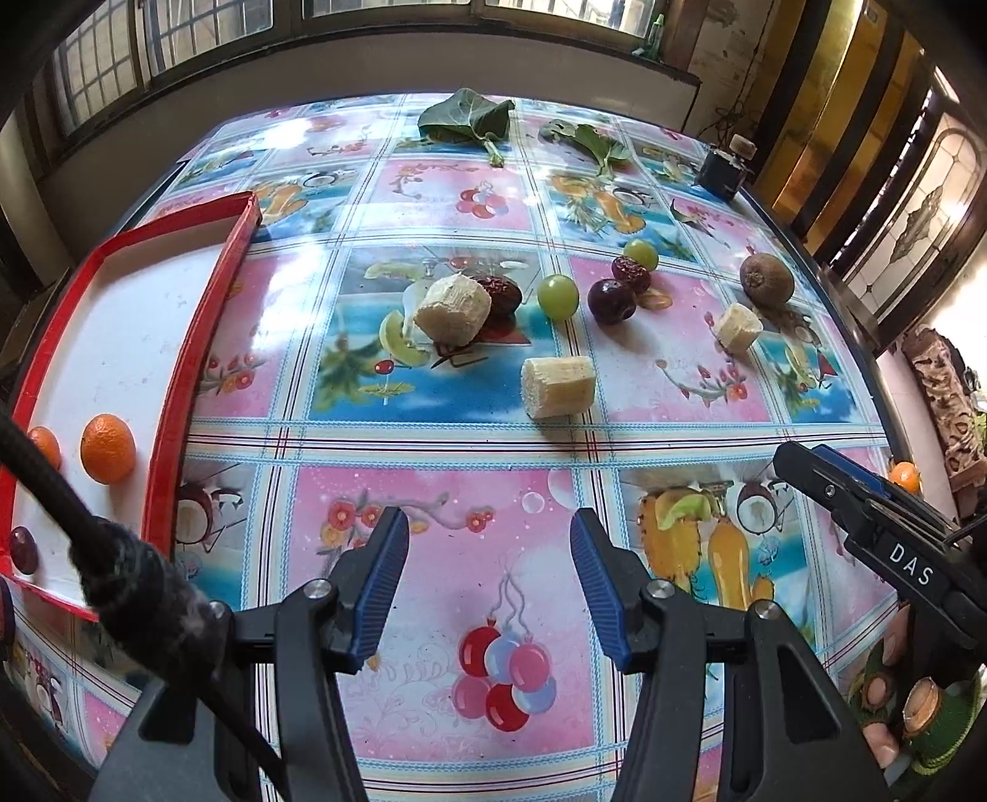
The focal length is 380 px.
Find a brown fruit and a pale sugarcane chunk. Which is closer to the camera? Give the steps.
Brown fruit: at (505, 293), depth ≈ 19.2 cm
Pale sugarcane chunk: at (556, 385), depth ≈ 15.9 cm
Compare the depths: 15.9 < 19.2
Answer: pale sugarcane chunk
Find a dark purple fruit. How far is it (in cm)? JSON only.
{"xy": [611, 301], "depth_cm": 19.8}
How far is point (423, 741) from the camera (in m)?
0.104
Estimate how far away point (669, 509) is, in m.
0.162
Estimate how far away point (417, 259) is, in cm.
22.2
